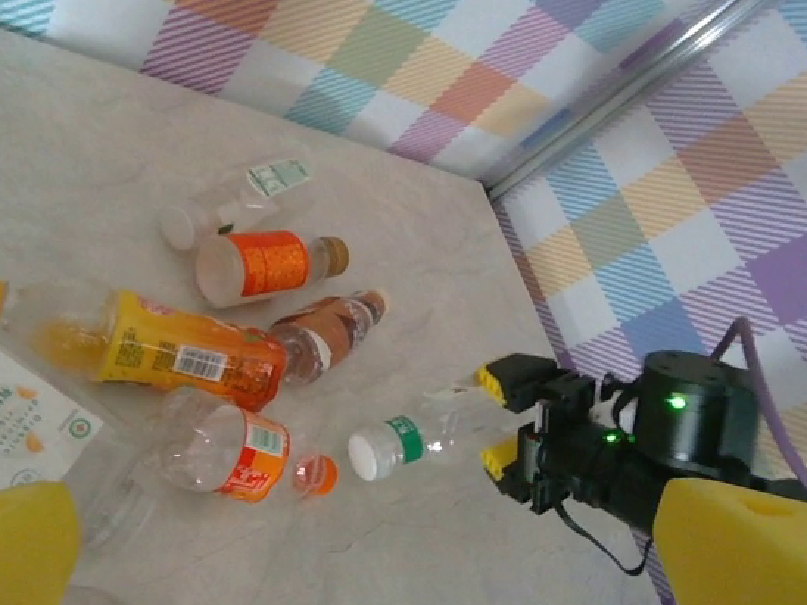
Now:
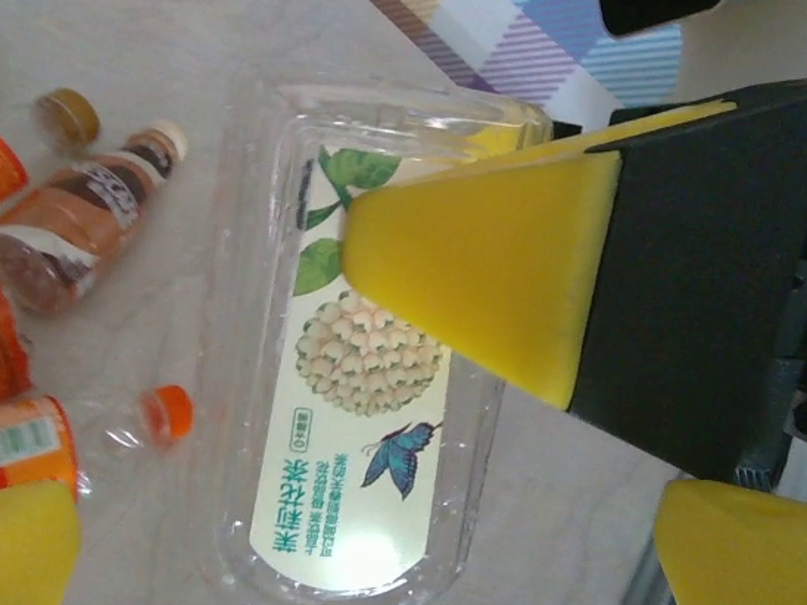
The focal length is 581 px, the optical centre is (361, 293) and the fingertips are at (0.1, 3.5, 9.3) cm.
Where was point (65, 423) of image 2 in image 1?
[288, 444]
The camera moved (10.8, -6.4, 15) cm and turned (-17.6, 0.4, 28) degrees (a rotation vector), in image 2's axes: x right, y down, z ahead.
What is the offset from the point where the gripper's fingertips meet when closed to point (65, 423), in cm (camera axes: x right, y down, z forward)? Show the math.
In image 1: (288, 444)
Lens distortion: small
With the camera's turn undone = (288, 444) rotated by (17.6, -0.4, -28) degrees = (321, 286)
Disparity in x = 321 − 65 = 256 px
Pixels from centre = 321 − 361 = -40 px
Depth = (focal length × move right − pixels from centre × move ahead) / disparity = (581 × 10.8 − (-40) × 15) / 256 = (6274.8 − (-600)) / 256 = 6874.8 / 256 = 26.9 cm
Right of the camera ≈ -13.9 cm
Down from the camera ≈ 6.1 cm
From the fingertips = (right, down, depth) − fingertips = (-13.9, 6.1, 26.9) − (0.1, 3.5, 9.3) = (-14.0, 2.6, 17.6) cm
Between the fingers? no
